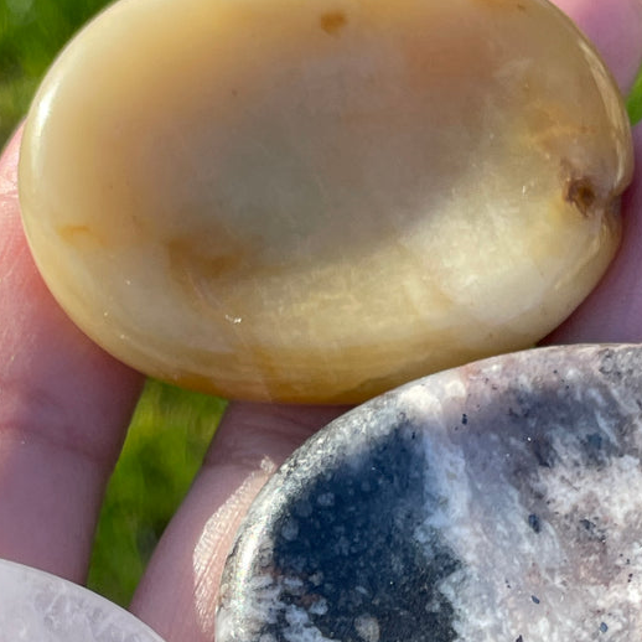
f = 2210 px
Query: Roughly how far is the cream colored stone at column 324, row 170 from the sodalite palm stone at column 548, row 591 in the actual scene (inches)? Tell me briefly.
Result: About 1.4 in apart.
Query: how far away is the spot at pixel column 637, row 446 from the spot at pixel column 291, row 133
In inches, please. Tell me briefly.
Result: Best guess: 1.3 in.
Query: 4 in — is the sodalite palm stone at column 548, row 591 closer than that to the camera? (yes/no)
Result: no
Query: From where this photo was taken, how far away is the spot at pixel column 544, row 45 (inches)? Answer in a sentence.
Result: The depth is 6.3 in.
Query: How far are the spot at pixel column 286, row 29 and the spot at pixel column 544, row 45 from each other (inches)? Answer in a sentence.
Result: I get 0.7 in.
